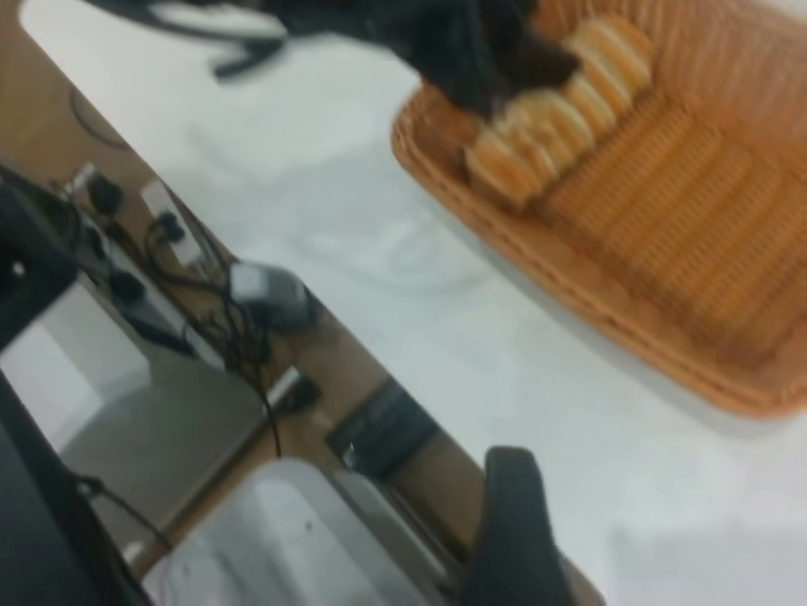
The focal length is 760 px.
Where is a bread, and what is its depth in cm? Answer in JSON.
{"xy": [545, 129], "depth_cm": 49.7}
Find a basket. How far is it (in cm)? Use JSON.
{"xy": [671, 239], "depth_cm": 49.4}
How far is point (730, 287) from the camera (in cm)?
47.4
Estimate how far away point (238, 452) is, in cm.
153.2
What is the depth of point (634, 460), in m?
0.47
